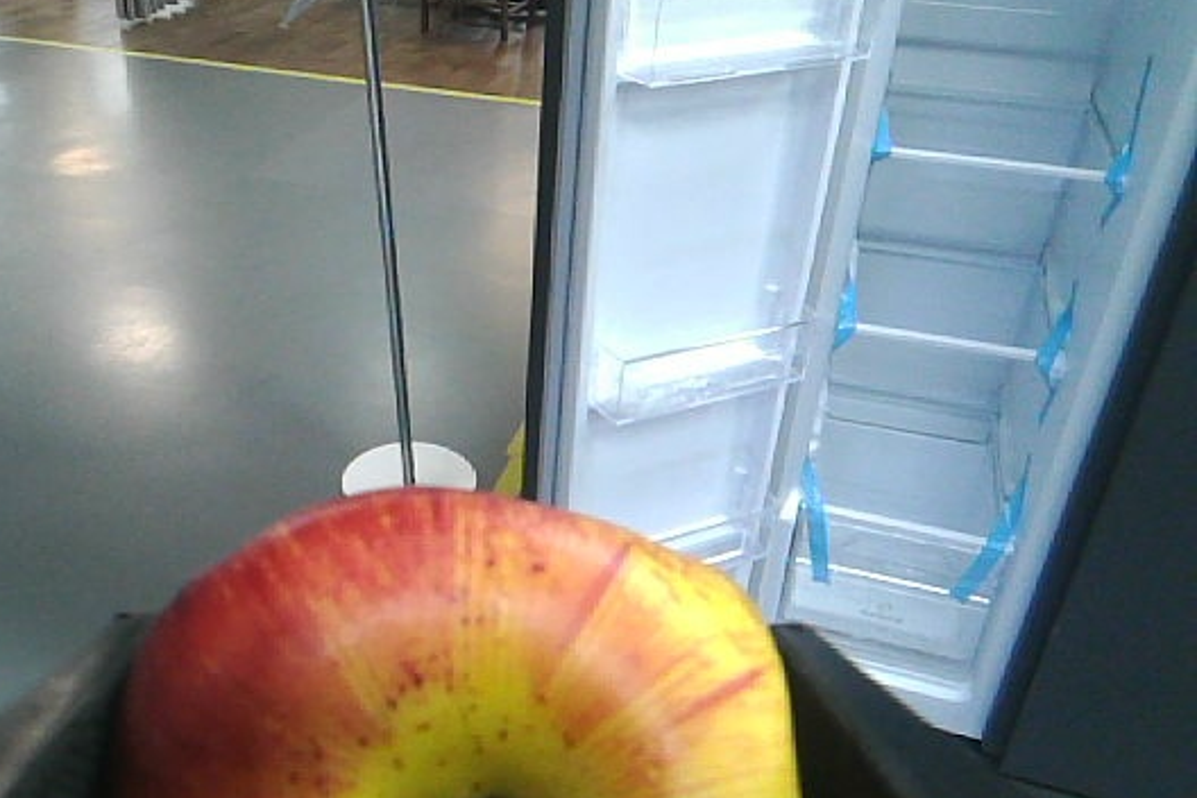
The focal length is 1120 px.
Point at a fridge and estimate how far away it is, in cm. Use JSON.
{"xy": [876, 286], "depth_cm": 188.1}
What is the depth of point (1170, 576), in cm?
139.3
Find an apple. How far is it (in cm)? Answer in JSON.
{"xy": [459, 744], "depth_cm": 9.5}
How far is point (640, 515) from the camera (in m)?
1.432
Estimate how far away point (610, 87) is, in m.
1.075
